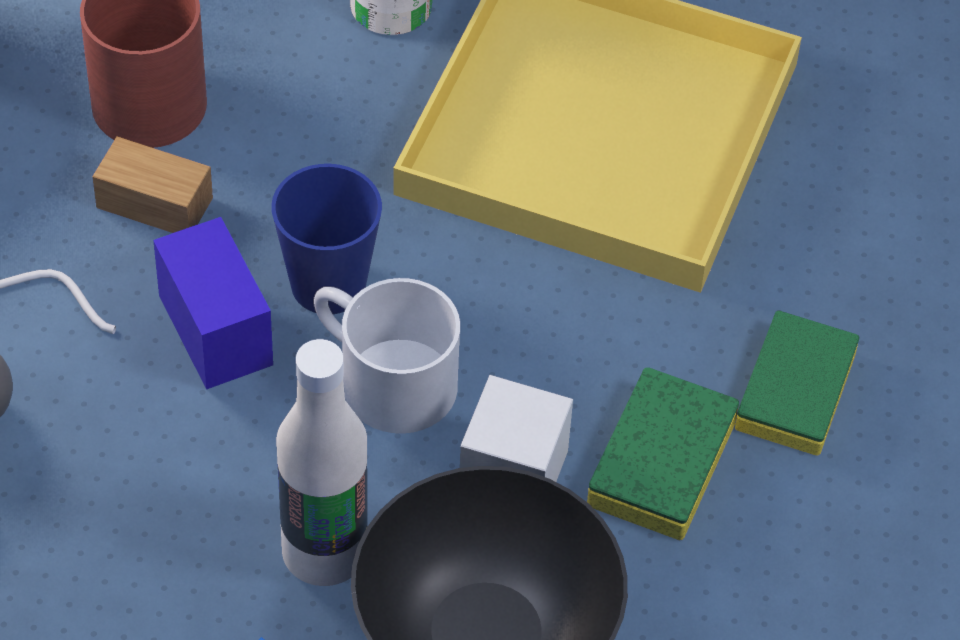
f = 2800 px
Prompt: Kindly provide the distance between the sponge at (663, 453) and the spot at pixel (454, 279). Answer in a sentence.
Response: It comes to 23cm.

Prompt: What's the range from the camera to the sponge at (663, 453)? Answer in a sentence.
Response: Its depth is about 199cm.

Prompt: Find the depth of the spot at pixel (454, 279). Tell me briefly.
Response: Around 211cm.

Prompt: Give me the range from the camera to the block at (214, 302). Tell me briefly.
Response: Depth: 201cm.

